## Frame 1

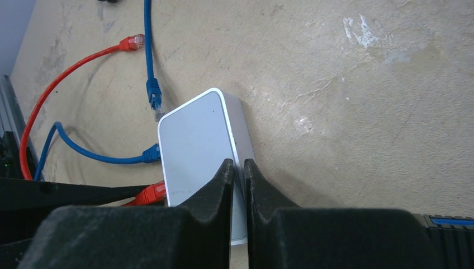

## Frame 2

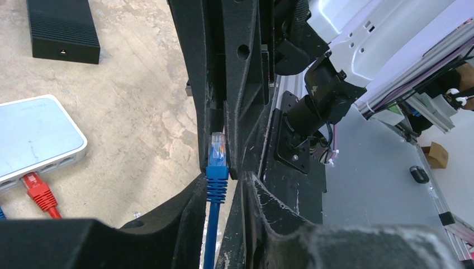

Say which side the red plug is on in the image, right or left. left
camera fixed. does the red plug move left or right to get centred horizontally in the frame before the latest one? right
